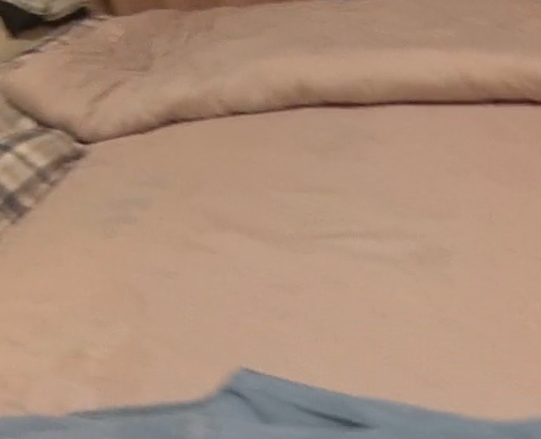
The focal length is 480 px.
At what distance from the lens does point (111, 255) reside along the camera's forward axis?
50.5 centimetres

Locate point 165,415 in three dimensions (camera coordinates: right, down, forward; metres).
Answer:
(-0.071, 0.123, 0.289)

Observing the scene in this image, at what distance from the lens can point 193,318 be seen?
1.225 feet

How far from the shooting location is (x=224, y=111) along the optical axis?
80.6 centimetres

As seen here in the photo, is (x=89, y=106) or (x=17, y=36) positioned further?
(x=17, y=36)

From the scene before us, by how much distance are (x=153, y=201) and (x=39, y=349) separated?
0.246m

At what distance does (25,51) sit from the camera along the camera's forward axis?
1.086m

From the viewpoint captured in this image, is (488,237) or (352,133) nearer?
(488,237)

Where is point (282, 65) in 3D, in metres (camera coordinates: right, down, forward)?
(0.012, -0.251, 0.754)

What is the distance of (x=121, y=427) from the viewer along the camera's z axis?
286mm

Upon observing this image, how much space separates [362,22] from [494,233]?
779 millimetres

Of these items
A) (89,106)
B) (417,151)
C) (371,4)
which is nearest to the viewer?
(417,151)

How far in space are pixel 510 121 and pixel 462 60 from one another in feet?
0.390

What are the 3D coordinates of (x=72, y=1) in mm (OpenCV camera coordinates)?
(-637, -721, 1338)

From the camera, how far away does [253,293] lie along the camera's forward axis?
1.253 ft

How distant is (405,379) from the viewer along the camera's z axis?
0.270m

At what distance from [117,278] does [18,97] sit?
710 millimetres

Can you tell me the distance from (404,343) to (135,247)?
316 millimetres

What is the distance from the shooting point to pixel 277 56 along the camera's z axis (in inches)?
31.18

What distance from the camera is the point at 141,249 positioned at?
1.632ft

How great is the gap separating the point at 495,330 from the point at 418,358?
0.056 m

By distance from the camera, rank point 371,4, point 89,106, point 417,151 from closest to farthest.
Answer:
point 417,151, point 89,106, point 371,4
